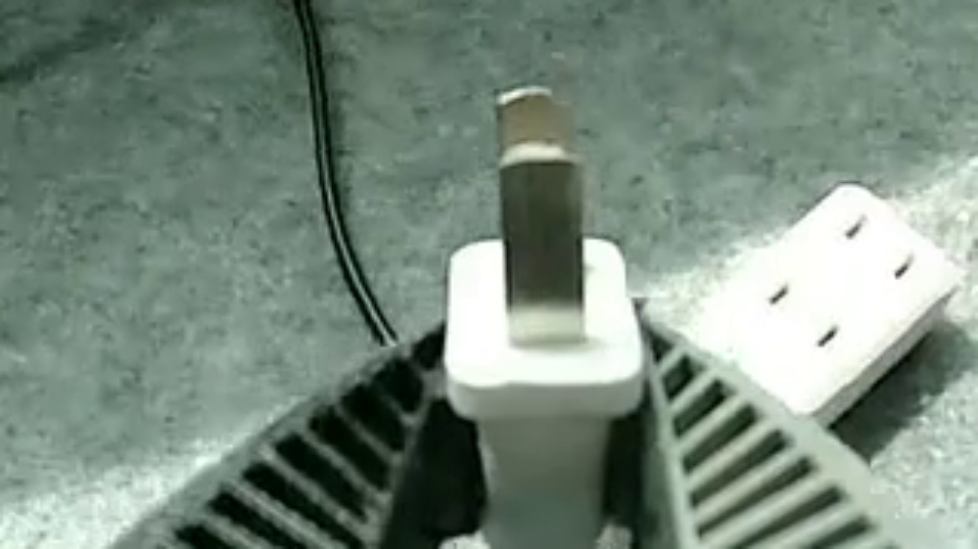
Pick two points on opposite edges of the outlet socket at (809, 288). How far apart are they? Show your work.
Physical size ≈ 3.1 cm
Opposite edges: (768, 247), (887, 366)
Size in the image = √((887 - 768)² + (366 - 247)²) = 168 px
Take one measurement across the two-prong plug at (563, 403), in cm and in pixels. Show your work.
Physical size ≈ 1.5 cm
Opposite edges: (452, 403), (636, 403)
Size in the image = 636 - 452 = 184 px
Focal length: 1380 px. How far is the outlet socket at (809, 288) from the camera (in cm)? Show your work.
Distance = focal length × physical size / size in the image = 1380 × 3.1 / 168 = 25.5 cm
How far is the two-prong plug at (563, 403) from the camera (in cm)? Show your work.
Distance = focal length × physical size / size in the image = 1380 × 1.5 / 184 = 11.2 cm
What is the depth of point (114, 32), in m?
0.316
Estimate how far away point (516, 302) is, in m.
0.114
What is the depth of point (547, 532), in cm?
11.8
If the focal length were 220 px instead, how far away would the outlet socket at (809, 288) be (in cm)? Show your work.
Distance = focal length × physical size / size in the image = 220 × 3.1 / 168 = 4.1 cm
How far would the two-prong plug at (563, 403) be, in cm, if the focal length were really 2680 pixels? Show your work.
Distance = focal length × physical size / size in the image = 2680 × 1.5 / 184 = 21.8 cm
